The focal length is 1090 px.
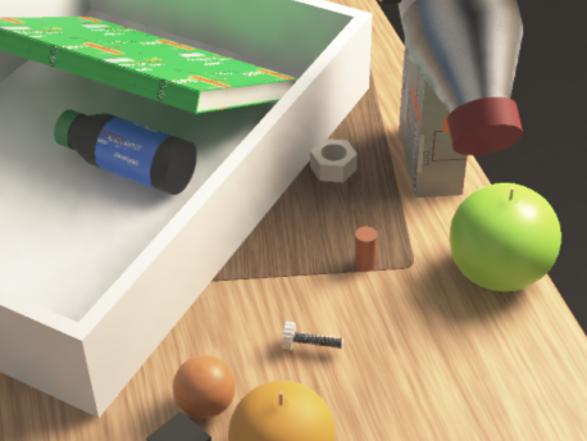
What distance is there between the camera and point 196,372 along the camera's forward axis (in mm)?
674

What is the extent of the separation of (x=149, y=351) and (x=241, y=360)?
2.45 inches

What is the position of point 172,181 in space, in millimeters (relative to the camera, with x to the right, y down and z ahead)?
(-92, -30, 831)

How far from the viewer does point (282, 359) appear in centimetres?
73.1

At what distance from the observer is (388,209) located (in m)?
0.838

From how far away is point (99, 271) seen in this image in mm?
788

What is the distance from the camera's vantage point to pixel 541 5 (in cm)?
275.1

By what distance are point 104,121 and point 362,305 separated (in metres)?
0.252

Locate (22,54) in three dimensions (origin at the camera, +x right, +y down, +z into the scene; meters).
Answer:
(-0.213, -0.130, 0.857)

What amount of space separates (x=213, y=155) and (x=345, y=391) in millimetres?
257

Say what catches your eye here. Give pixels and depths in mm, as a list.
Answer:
- book (133, 60): 844 mm
- bottle (464, 39): 462 mm
- bolt (306, 339): 729 mm

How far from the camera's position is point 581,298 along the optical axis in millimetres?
2020

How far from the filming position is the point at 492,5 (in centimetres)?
46.4

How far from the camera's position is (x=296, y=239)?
0.815 meters

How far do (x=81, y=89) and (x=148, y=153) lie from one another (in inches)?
6.32
